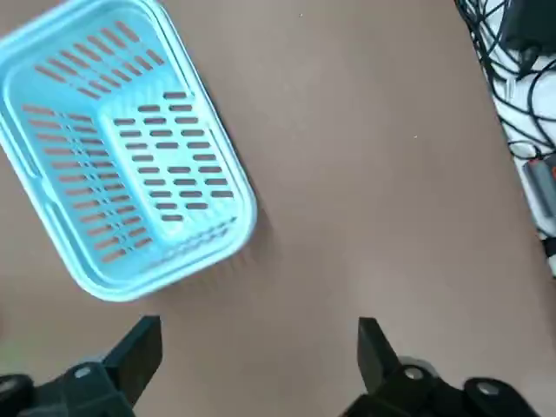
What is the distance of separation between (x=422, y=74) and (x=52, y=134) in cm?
54.1

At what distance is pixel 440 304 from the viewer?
1.838ft

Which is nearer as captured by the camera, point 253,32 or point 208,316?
point 253,32

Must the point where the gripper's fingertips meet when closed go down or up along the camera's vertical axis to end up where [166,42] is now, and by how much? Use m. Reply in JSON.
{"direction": "up", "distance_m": 0.237}

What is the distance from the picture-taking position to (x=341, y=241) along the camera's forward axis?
1.831 feet

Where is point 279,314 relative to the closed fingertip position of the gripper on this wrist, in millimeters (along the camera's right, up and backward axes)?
(8, -124, -424)

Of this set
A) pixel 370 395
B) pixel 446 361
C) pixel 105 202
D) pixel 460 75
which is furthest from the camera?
pixel 446 361

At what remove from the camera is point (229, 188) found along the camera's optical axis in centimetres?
55.3

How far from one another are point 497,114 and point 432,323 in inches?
13.91

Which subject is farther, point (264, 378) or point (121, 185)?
point (264, 378)

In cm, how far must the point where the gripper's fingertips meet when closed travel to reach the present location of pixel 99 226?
37.5

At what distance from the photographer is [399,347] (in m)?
0.573

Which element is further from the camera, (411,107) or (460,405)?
(411,107)

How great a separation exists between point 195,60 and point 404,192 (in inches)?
15.63

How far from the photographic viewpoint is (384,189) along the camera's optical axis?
54.4 centimetres

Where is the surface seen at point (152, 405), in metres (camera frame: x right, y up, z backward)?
(-0.234, -0.353, -0.615)

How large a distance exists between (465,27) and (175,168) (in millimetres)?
503

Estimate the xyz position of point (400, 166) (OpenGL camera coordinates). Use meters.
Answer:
(0.194, 0.075, -0.538)

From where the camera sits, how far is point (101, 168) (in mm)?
509

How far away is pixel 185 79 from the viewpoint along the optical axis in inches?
14.48

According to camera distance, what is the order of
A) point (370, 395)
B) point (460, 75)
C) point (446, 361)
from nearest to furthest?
point (370, 395)
point (460, 75)
point (446, 361)

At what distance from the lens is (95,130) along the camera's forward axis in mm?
539

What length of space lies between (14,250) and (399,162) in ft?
2.241

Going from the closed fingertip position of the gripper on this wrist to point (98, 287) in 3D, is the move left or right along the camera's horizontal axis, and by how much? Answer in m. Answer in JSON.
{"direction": "left", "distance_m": 0.207}

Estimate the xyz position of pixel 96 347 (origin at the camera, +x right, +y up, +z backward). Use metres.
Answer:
(-0.332, -0.245, -0.608)

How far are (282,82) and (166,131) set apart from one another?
0.673ft

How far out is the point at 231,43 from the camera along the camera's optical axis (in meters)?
0.532
